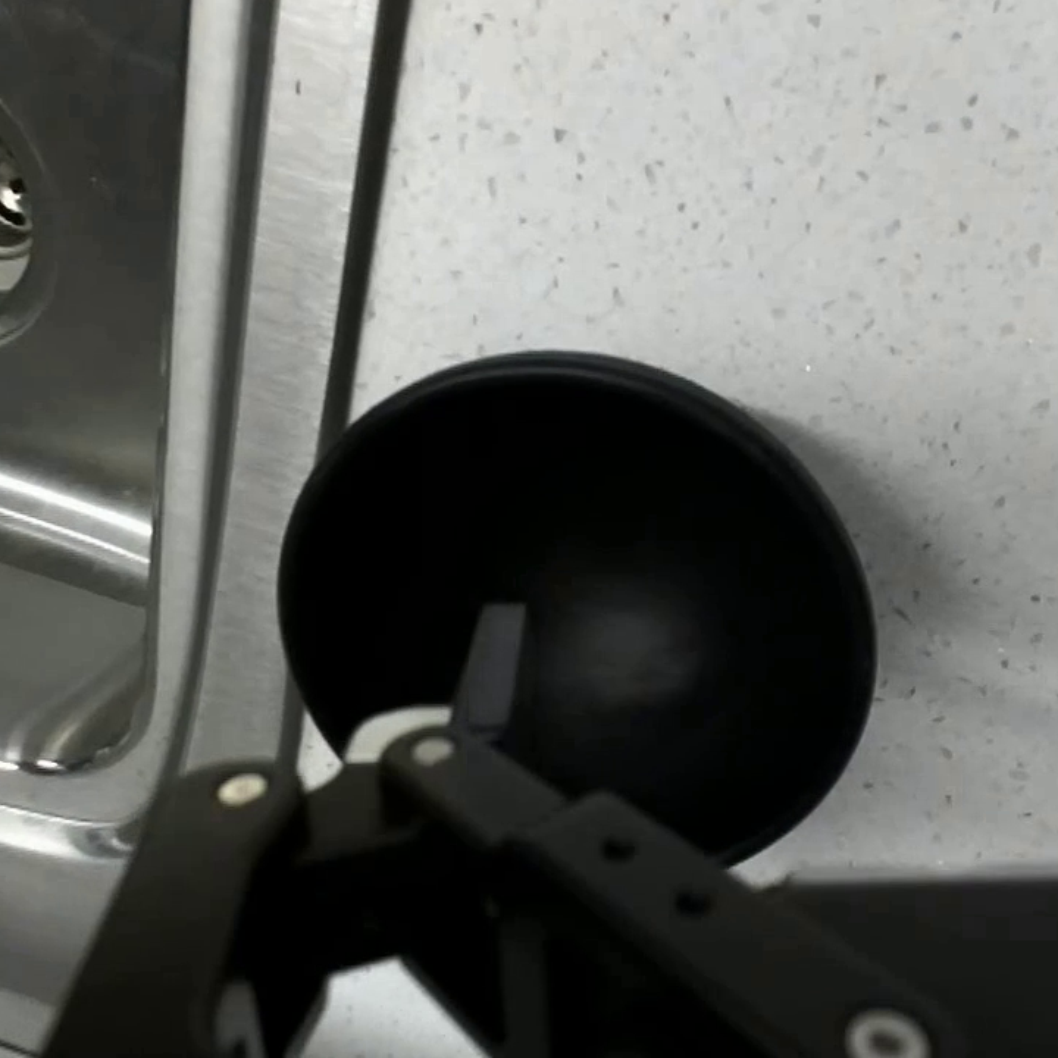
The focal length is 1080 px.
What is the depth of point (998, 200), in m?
0.235
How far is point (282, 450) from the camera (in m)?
0.270
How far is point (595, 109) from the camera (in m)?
0.241
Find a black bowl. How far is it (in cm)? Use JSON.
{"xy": [617, 531], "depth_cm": 25.3}
